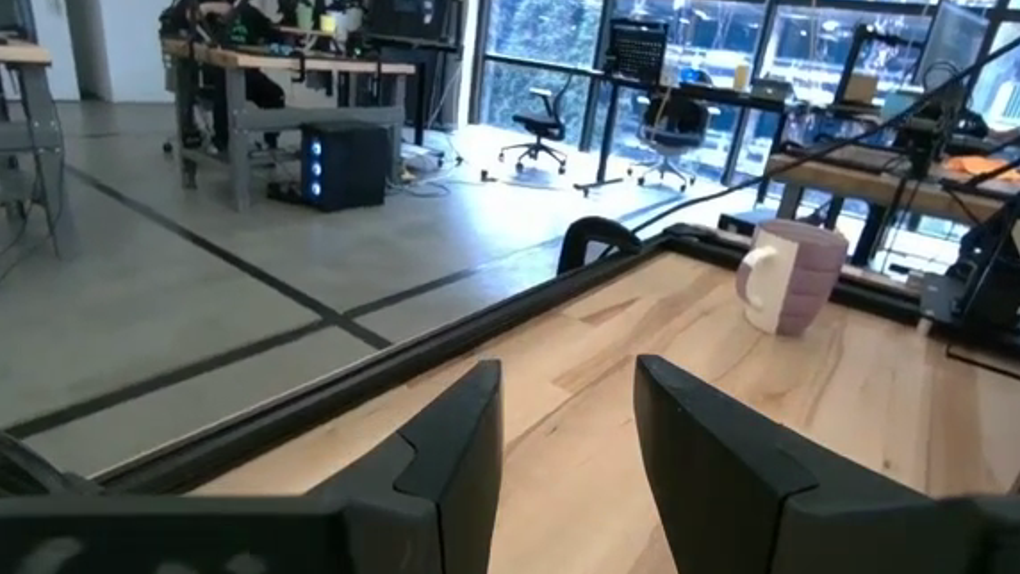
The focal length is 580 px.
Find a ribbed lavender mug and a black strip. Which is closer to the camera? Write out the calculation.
Ribbed lavender mug: at (794, 261), depth ≈ 54.8 cm
Black strip: at (159, 220), depth ≈ 285.1 cm
Depths: 54.8 < 285.1
Closer to the camera: ribbed lavender mug
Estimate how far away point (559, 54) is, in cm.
497.6
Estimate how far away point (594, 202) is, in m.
4.010
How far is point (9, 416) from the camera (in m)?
1.474
